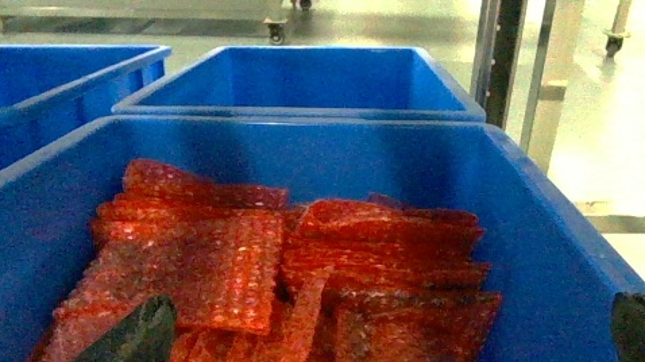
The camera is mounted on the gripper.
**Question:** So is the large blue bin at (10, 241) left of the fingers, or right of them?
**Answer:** left

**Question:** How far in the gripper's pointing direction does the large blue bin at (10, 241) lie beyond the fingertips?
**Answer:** 19.2 centimetres

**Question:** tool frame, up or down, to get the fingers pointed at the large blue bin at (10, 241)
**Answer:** down

